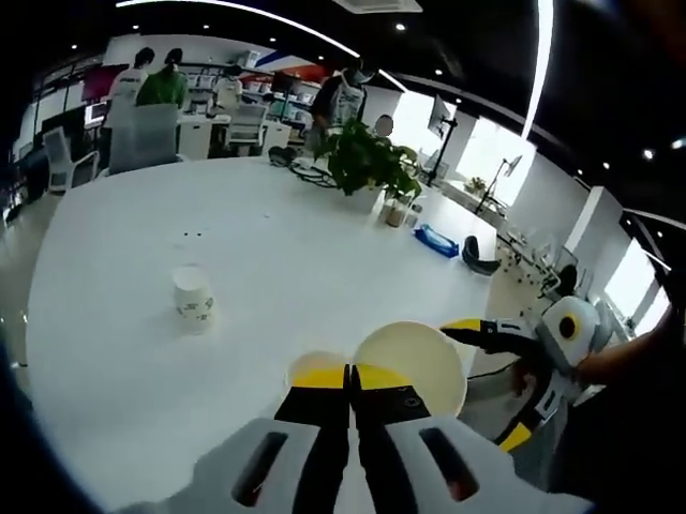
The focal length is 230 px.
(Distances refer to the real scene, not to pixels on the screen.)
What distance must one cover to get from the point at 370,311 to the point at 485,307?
1.248ft

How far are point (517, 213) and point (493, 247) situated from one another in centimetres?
446.7

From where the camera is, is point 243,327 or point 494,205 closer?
point 243,327

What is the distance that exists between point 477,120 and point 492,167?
1281 mm

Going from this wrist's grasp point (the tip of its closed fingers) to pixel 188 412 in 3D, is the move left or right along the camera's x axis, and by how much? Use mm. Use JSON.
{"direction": "left", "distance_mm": 189}

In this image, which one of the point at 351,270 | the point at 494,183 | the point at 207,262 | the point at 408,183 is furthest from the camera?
the point at 494,183

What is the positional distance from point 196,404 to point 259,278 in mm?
252

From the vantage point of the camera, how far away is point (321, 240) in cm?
57.0

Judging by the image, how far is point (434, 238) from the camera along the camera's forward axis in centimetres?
77.2

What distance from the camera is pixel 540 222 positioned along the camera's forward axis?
12.269ft

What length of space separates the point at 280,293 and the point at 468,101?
19.793 feet

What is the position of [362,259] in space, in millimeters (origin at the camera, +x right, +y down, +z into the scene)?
(36, 9, 559)

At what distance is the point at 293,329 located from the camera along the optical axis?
33.4 cm

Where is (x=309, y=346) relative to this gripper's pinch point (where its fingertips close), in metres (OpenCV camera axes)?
(-0.056, 0.085, 0.194)

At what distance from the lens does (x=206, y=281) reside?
253 millimetres

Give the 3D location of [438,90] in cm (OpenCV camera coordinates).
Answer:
(224.0, -409.9, 416.8)

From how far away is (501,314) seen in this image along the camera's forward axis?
2051 mm

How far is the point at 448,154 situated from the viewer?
4.896 m

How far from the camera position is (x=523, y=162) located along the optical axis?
12.221 ft

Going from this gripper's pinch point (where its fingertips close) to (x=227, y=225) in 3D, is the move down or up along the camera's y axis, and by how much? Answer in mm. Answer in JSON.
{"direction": "up", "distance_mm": 124}

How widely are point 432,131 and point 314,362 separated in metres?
2.152

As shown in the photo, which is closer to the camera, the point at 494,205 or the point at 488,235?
the point at 488,235

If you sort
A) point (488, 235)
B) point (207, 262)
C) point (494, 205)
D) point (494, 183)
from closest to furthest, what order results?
point (207, 262), point (488, 235), point (494, 183), point (494, 205)

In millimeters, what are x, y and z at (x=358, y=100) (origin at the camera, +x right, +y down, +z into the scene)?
(74, -1132, 1364)

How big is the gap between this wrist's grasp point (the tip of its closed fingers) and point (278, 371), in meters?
0.202

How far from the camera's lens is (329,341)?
339 millimetres

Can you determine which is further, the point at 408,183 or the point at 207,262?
the point at 408,183
